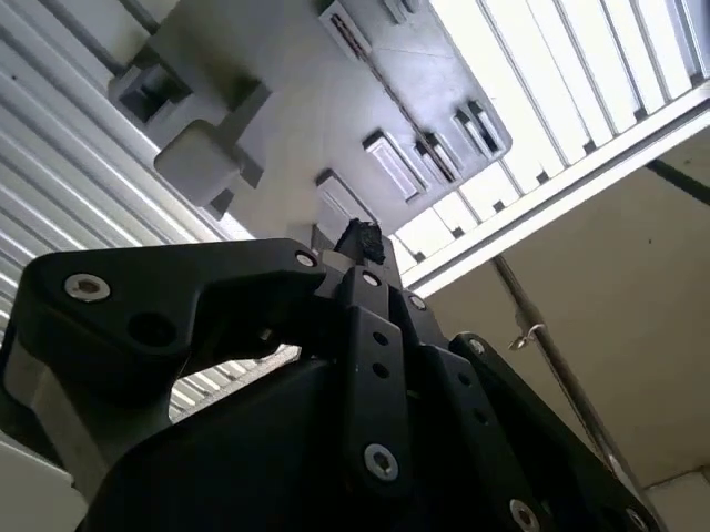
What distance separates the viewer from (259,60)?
29.1cm

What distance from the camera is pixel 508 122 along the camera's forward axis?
1.067 feet

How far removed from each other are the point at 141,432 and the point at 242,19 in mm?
285

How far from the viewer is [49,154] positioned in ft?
1.077

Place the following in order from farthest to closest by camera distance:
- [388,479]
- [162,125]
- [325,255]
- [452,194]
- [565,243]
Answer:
1. [565,243]
2. [452,194]
3. [162,125]
4. [325,255]
5. [388,479]

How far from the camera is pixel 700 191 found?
0.832 m

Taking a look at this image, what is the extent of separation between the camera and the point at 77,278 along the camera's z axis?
7.0 cm

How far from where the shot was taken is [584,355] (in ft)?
5.281

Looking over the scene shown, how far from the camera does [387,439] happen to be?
0.067 metres

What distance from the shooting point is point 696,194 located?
838 millimetres

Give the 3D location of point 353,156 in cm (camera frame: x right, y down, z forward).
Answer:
(0.0, -8.1, 32.8)

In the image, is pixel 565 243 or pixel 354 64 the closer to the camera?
pixel 354 64

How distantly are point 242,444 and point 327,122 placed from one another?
282mm

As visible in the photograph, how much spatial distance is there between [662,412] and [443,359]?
87.35 inches

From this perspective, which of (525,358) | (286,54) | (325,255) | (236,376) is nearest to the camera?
(325,255)

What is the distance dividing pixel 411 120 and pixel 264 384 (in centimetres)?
27.6

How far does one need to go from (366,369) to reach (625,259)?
1.552 metres

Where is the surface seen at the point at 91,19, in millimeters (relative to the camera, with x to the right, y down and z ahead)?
(-170, -159, 281)

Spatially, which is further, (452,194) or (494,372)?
(452,194)

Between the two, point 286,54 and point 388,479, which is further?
point 286,54

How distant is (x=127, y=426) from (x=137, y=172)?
0.319 meters

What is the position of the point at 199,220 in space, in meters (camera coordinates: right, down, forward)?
(-0.128, -0.037, 0.362)

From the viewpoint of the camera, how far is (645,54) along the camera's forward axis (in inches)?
11.87
